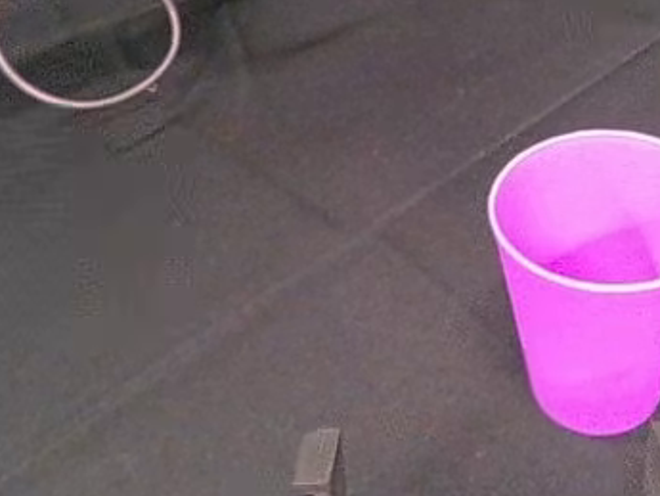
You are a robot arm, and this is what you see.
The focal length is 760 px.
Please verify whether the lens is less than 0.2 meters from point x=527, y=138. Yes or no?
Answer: no
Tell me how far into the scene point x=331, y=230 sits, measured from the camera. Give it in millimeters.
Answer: roughly 331 millimeters
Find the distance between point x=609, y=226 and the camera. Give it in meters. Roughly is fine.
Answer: roughly 0.23 meters
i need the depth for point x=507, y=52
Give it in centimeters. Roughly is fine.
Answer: roughly 41 centimeters
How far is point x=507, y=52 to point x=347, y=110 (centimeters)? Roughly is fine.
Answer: roughly 10 centimeters
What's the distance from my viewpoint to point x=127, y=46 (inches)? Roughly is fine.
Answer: roughly 19 inches
